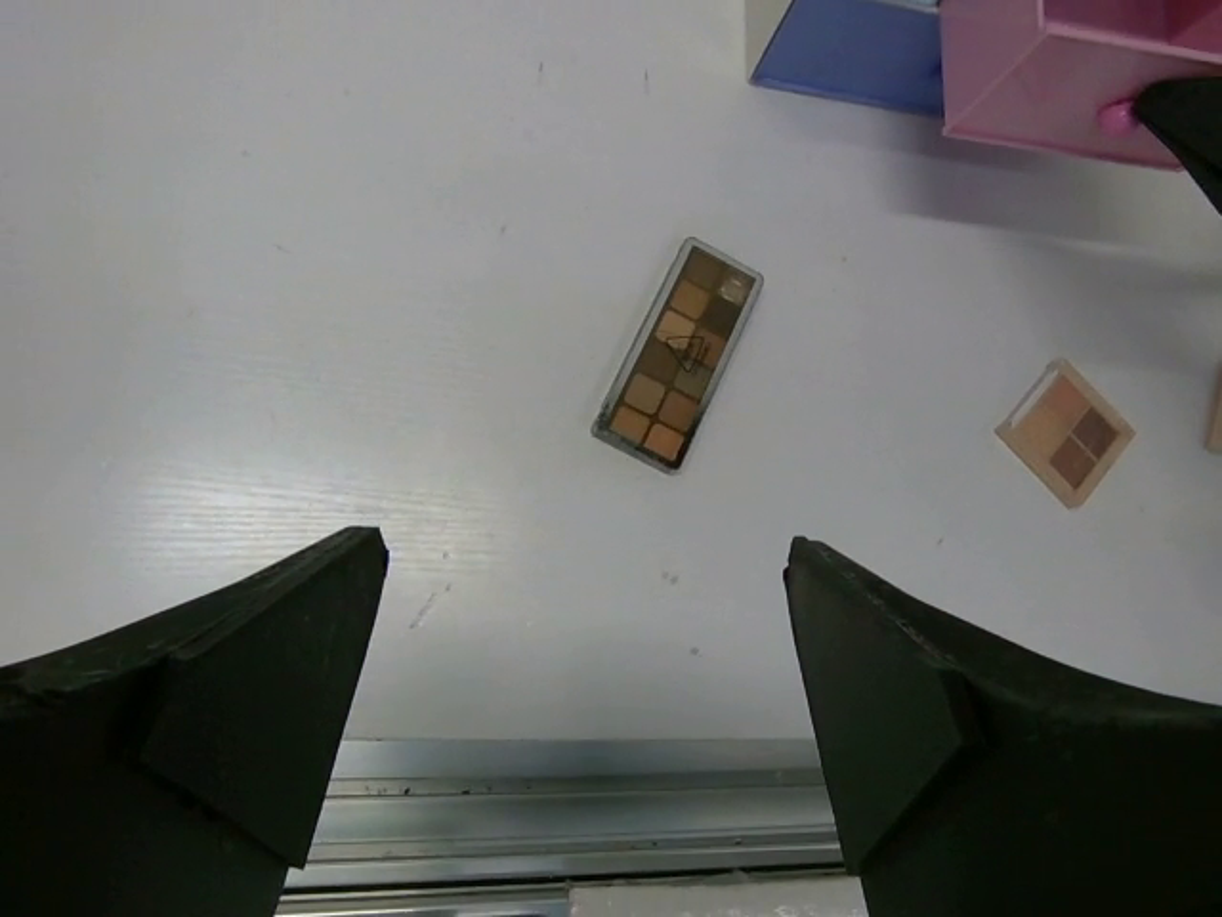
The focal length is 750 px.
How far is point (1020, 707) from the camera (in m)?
0.066
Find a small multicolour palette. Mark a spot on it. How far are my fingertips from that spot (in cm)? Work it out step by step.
Where the fingertips would meet: at (580, 549), depth: about 14.9 cm
Small multicolour palette: at (659, 396), depth: about 40.9 cm
Ahead = object depth - fingertip depth = 40.9 - 14.9 = 26.0 cm
Right of the fingertips: about 3.3 cm
Down from the fingertips: about -5.4 cm
Total distance = sqrt(ahead^2 + right^2 + down^2) = sqrt(26.0^2 + 3.3^2 + (-5.4)^2) = 26.8 cm
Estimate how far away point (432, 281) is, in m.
0.401
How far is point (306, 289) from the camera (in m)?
0.388
